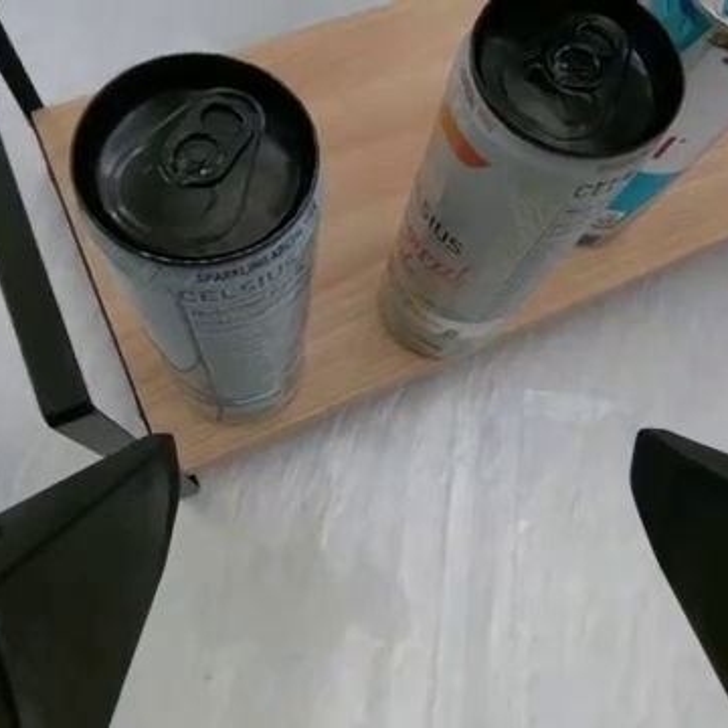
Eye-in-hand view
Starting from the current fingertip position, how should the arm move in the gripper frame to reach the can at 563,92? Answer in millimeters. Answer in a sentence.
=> Measured from the fingertips in the gripper frame, the can at 563,92 lies 42 millimeters right, 62 millimeters up and 77 millimeters forward.
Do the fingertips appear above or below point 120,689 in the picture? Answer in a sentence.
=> In the picture, the fingertips are above point 120,689.
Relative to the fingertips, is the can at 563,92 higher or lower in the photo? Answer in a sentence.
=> The can at 563,92 is higher in the photo.
